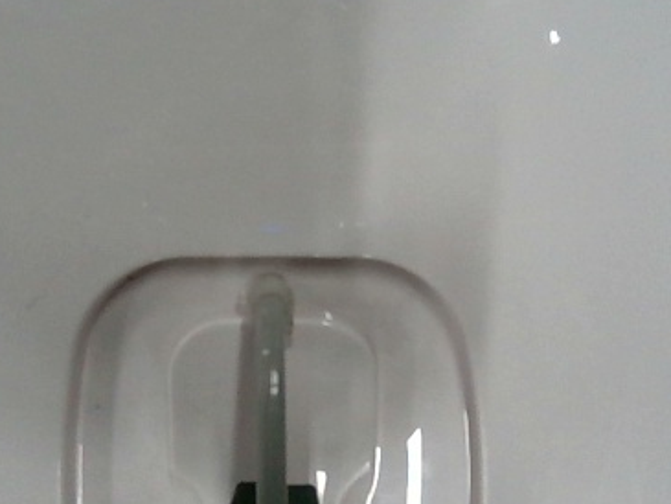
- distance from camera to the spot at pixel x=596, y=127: 16.6 cm.
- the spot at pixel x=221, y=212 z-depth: 16.5 cm.
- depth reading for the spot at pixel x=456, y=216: 16.7 cm.
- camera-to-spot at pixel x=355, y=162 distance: 16.5 cm.
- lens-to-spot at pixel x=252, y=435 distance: 16.7 cm.
